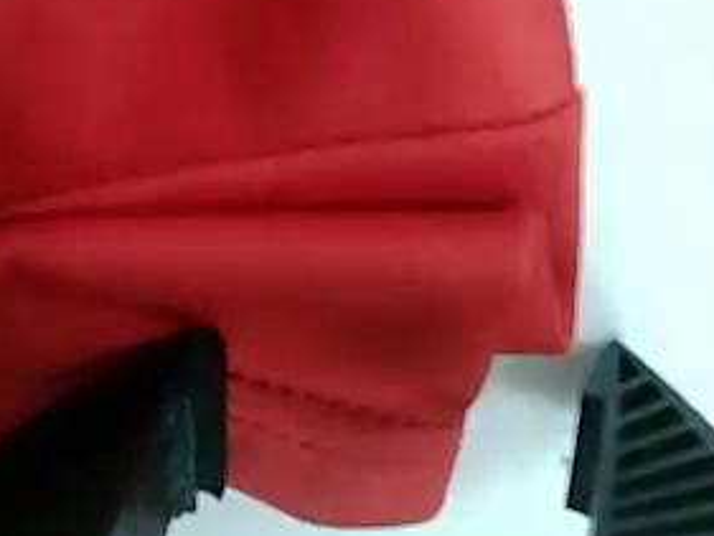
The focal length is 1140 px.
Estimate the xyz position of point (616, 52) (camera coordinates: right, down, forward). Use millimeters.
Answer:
(22, -18, 96)

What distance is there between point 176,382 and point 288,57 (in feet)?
0.121

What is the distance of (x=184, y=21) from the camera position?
0.096 meters

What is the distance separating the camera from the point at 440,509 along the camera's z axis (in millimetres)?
132

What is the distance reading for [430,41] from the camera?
9.3cm

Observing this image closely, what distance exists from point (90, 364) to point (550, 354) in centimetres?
4.7

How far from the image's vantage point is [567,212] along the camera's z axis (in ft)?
0.344

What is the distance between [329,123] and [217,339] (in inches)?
1.09

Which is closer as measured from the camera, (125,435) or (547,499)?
(125,435)

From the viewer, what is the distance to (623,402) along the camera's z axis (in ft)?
0.372

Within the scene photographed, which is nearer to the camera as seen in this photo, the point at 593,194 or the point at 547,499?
the point at 593,194

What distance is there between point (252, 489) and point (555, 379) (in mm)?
36

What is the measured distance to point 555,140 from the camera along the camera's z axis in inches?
3.92

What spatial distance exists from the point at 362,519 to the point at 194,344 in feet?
0.100

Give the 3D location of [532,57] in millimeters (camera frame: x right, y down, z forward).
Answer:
(14, -17, 94)

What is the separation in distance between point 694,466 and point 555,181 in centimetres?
2.8

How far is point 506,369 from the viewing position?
4.70 inches

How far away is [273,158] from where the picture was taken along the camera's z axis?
0.335 feet

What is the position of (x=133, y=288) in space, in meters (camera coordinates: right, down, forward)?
(-0.021, 0.002, 0.109)

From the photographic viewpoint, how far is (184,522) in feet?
0.445

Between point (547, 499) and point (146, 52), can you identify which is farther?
point (547, 499)
